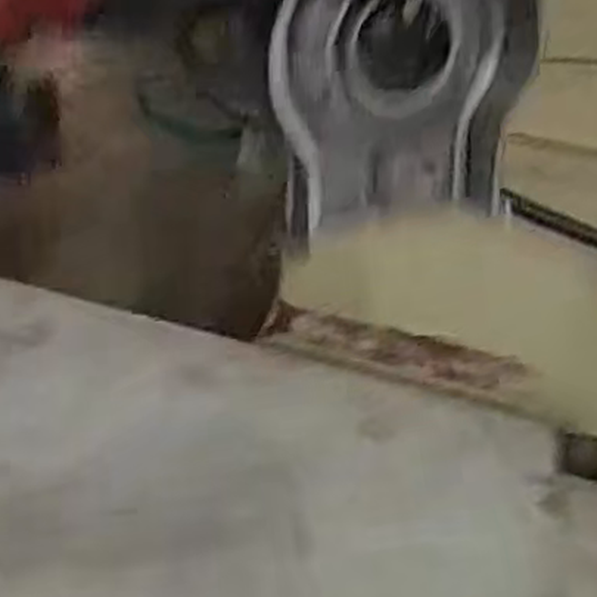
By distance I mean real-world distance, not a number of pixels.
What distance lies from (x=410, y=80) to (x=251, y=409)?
0.377 m

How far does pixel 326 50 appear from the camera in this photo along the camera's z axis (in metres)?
0.317

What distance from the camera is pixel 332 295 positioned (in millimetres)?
738

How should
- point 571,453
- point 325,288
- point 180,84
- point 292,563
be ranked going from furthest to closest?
point 325,288, point 571,453, point 292,563, point 180,84

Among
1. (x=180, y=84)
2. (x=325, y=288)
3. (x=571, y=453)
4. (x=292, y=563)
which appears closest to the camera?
(x=180, y=84)

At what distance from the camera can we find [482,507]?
24.75 inches

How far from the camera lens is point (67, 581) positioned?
0.570 metres

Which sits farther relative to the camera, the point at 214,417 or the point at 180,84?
the point at 214,417

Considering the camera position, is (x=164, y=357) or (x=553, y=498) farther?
(x=164, y=357)

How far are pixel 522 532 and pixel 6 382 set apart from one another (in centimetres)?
36.6

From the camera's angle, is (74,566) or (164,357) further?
(164,357)

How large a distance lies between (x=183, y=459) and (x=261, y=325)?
172 mm

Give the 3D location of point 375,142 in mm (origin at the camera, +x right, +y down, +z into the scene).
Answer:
(29, -60, 356)

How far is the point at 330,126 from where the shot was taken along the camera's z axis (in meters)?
0.340

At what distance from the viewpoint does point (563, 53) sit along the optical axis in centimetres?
51.4

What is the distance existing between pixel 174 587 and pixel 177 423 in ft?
0.393

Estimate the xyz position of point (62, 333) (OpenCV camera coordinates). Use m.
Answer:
(-0.178, 0.027, 0.701)

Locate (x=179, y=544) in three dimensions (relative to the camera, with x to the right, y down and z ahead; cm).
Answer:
(-7.6, 15.3, 59.9)

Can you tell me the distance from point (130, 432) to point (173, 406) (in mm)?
36

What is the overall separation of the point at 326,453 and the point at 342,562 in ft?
0.251

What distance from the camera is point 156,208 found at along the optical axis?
674 millimetres

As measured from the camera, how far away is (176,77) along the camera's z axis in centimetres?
53.4

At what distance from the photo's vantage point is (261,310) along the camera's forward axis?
2.518 feet
